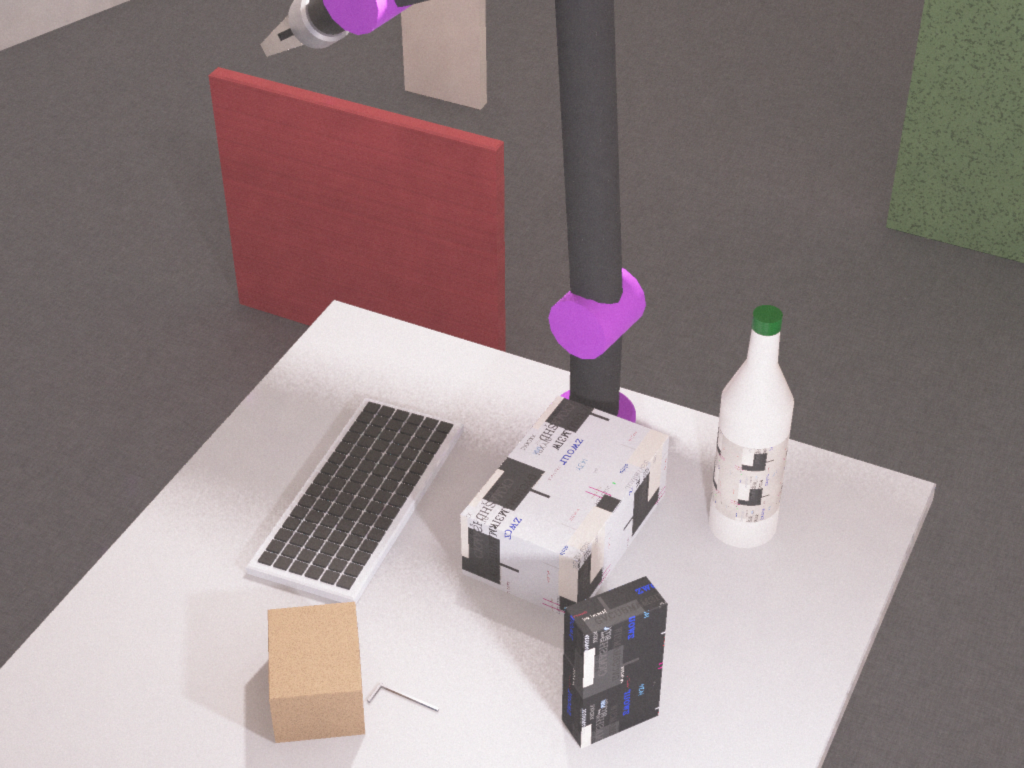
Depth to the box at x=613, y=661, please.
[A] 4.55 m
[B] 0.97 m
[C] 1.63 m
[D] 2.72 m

[C]

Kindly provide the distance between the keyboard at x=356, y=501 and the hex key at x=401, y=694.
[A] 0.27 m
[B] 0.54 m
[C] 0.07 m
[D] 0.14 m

[A]

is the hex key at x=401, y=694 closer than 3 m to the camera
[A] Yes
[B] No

[A]

